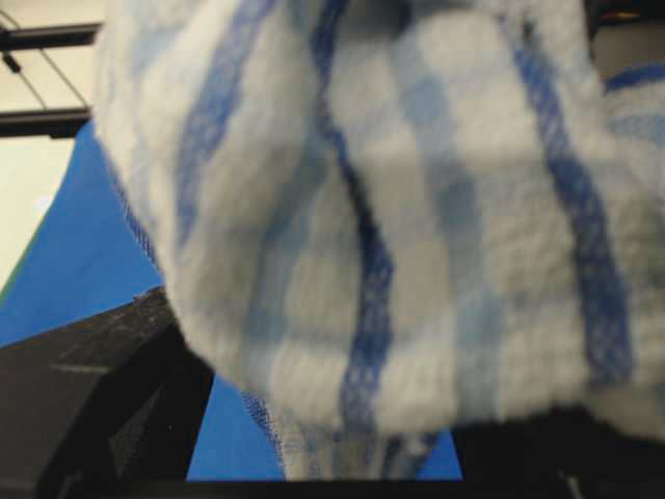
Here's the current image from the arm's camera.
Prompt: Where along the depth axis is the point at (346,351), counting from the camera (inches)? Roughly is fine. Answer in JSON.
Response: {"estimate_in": 3}

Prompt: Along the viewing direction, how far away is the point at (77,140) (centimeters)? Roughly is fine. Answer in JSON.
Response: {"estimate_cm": 59}

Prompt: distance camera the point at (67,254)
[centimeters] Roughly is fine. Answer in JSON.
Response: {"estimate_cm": 50}

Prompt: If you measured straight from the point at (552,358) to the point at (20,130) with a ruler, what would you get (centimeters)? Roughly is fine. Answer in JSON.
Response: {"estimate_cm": 65}

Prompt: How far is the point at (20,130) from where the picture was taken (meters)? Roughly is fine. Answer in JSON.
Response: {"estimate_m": 0.63}

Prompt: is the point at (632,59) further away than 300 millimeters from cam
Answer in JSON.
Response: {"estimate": true}

